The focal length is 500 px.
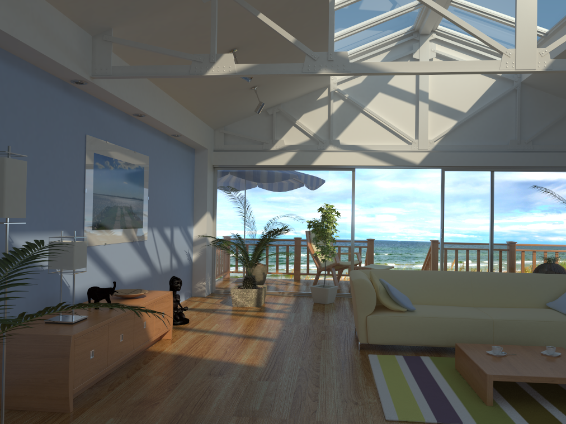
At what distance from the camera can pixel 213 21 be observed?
3717 mm

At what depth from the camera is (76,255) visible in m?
3.28

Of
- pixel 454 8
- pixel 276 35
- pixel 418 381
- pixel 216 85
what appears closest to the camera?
pixel 418 381

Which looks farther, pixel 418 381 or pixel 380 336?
pixel 380 336

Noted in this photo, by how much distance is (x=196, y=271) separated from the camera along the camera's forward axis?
24.2 ft

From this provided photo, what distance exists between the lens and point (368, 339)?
173 inches

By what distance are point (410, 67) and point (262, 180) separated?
4.37 metres

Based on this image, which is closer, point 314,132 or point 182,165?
point 182,165

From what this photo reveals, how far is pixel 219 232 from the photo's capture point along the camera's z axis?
7789 millimetres

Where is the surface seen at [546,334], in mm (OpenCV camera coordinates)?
(2251, 1046, 4232)

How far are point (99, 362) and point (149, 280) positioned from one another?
2.36 metres

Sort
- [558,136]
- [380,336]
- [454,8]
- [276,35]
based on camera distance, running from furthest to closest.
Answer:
[558,136] > [454,8] > [276,35] > [380,336]

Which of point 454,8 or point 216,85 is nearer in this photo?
point 216,85

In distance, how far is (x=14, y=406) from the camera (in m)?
2.96

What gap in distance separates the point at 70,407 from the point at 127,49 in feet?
9.36

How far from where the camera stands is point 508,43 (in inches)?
275

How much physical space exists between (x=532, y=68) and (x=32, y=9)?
3.33m

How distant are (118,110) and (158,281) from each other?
7.08 feet

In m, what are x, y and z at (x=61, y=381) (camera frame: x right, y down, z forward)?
(-1.30, 0.99, 2.91)

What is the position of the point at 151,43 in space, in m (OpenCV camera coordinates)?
(-1.13, -1.45, 4.26)

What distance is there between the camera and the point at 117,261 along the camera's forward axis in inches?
189

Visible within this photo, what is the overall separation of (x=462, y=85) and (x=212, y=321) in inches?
199

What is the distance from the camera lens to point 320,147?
7.58 meters
